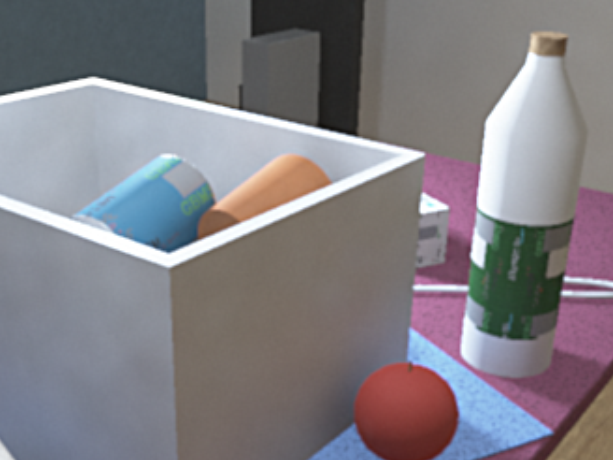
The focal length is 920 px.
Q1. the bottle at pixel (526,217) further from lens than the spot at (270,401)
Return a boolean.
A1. true

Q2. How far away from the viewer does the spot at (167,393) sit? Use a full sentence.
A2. From the viewpoint of this photo, the spot at (167,393) is 57.4 centimeters away.

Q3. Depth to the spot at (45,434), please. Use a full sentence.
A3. Along the camera's viewing axis, the spot at (45,434) is 67.6 centimeters out.

